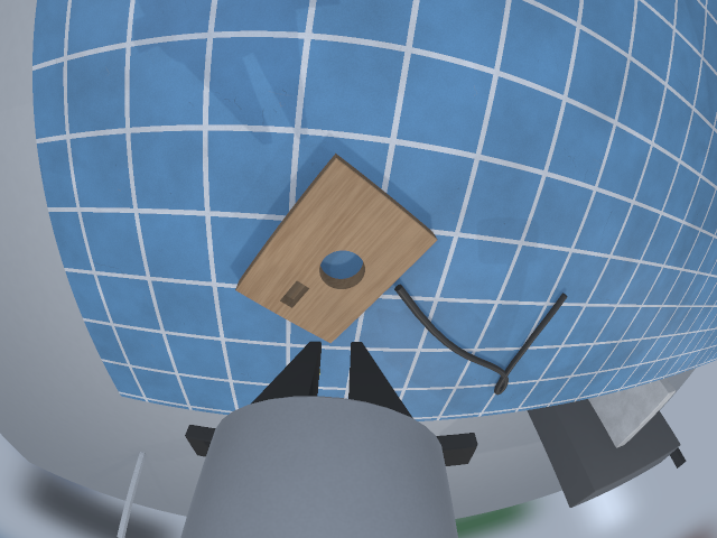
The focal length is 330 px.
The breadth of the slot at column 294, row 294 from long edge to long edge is 10 millimetres.
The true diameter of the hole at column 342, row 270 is 28 millimetres.
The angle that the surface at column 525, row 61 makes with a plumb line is 90°.
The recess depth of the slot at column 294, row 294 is 9 millimetres.
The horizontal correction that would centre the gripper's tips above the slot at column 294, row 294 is 31 millimetres.
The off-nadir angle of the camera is 32°.
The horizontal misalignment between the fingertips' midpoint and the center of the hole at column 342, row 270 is 5 millimetres.
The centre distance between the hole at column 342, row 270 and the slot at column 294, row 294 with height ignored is 36 millimetres.
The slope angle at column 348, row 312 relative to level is 0°.
